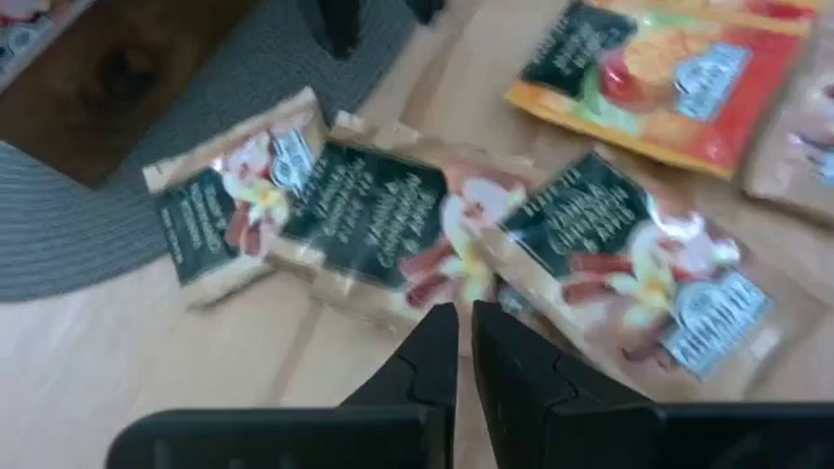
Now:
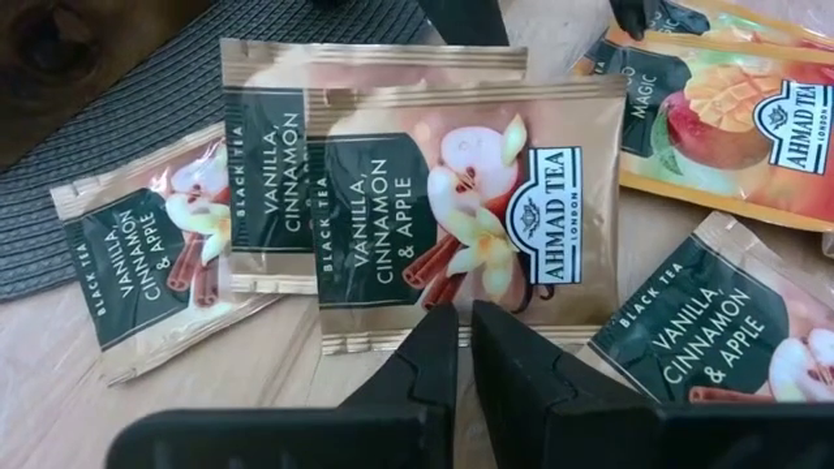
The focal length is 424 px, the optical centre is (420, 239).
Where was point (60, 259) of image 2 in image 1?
[150, 239]
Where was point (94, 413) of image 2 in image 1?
[185, 340]
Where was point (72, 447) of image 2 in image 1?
[174, 363]
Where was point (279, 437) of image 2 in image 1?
on the gripper
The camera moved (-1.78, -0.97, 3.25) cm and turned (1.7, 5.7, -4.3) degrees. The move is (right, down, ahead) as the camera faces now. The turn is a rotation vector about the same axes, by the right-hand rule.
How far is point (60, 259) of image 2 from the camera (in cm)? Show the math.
Same point in image 1: (150, 239)
Lens distortion: small
Without the rotation = (150, 239) rotated by (-1.7, -5.7, 4.3) degrees = (87, 229)
Disparity in y = 229 - 259 = -30 px
Pixels from centre = 229 - 239 = -10 px
Depth = (focal length * move down - pixels from centre * move ahead) / disparity = (424 * (-0.97) - (-10) * 3.25) / (-30) = (-411.28 - (-32.5)) / (-30) = -378.78 / (-30) = 12.6 cm
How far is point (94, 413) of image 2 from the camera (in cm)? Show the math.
Same point in image 1: (185, 340)
Lens distortion: small
Without the rotation = (185, 340) rotated by (-1.7, -5.7, 4.3) degrees = (116, 340)
Disparity in y = 340 - 413 = -73 px
Pixels from centre = 340 - 239 = 101 px
Depth = (focal length * move down - pixels from centre * move ahead) / disparity = (424 * (-0.97) - 101 * 3.25) / (-73) = (-411.28 - 328.25) / (-73) = -739.53 / (-73) = 10.1 cm
